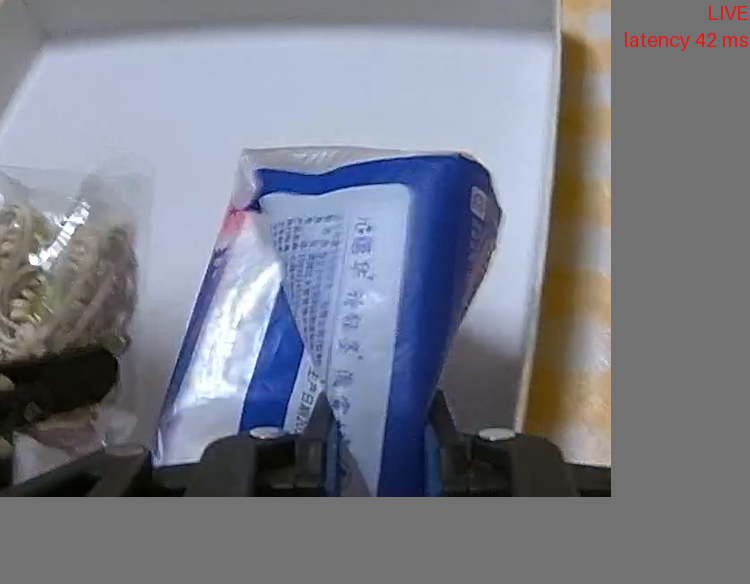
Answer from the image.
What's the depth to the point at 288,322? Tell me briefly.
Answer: About 14.1 cm from the camera.
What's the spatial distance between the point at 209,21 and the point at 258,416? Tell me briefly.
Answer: roughly 26.3 cm
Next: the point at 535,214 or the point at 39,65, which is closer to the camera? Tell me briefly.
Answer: The point at 535,214 sits closer.
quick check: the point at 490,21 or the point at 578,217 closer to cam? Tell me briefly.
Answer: I'd say the point at 578,217.
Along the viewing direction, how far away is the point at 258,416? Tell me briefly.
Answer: It's 13.4 cm away.
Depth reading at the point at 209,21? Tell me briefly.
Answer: Somewhere near 34.1 cm.
